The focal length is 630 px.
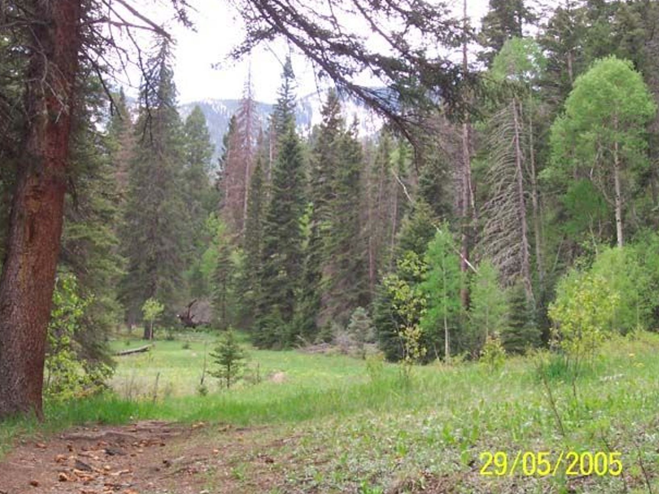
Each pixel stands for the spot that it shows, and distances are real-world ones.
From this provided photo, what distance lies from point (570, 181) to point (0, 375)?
104ft

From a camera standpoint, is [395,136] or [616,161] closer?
[395,136]

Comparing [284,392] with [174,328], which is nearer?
[284,392]

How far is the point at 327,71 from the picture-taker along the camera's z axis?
7.82 meters

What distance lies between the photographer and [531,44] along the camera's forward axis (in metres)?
32.1

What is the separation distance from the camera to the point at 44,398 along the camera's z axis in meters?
9.73

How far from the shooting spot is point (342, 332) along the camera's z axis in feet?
126

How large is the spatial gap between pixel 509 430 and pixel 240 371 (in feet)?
48.6

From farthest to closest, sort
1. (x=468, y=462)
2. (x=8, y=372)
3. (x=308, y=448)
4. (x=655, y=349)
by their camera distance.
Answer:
(x=655, y=349) → (x=8, y=372) → (x=308, y=448) → (x=468, y=462)

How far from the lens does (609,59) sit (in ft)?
96.9

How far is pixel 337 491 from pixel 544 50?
37.3 meters

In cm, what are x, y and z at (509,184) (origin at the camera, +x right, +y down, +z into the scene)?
(872, -301, 3088)

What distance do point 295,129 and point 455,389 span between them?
52248mm

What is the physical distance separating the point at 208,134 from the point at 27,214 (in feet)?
245

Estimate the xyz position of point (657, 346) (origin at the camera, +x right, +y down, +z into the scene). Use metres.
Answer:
(6.25, 1.90, 12.20)

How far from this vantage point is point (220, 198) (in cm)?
7103

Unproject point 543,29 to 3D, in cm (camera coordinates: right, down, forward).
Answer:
(1205, -1228, 3608)

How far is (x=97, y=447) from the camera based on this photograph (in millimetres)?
6394

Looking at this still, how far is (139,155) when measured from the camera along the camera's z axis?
130 ft

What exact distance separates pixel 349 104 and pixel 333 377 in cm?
1317

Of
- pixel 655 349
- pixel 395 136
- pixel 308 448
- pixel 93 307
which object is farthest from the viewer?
pixel 93 307

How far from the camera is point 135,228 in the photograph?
43.4 meters

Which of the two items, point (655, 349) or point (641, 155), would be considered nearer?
point (655, 349)
